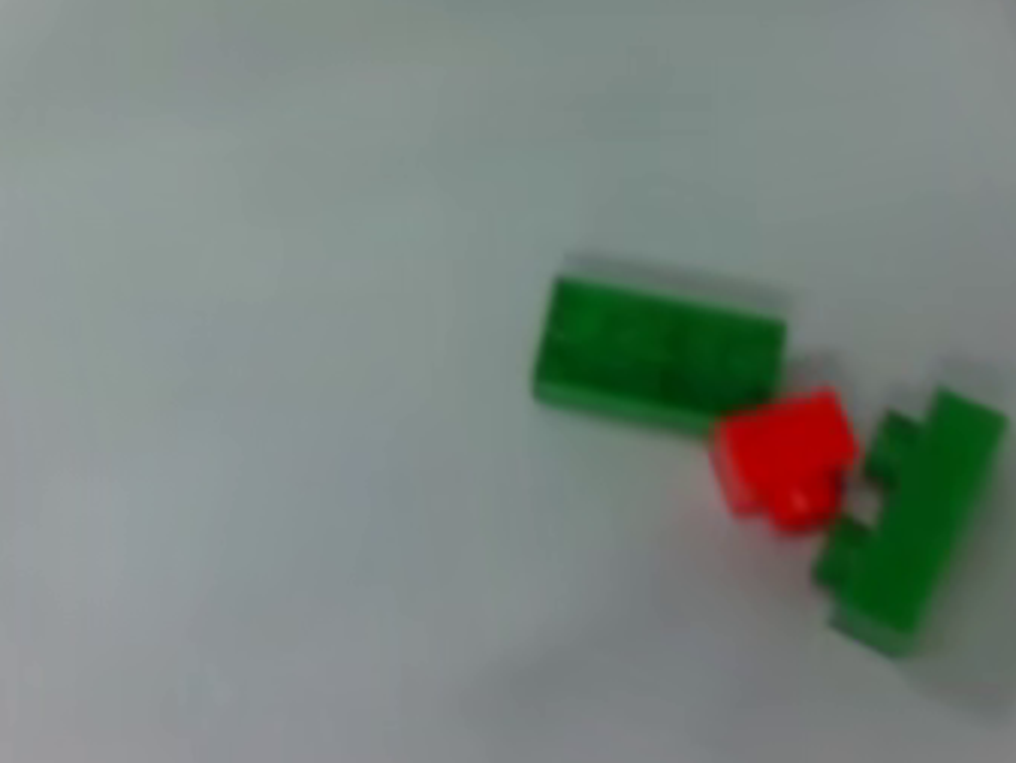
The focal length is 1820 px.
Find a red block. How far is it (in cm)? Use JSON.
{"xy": [782, 459], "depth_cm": 23.2}
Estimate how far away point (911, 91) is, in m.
0.27
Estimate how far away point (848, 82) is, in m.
0.27
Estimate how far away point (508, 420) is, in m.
0.25
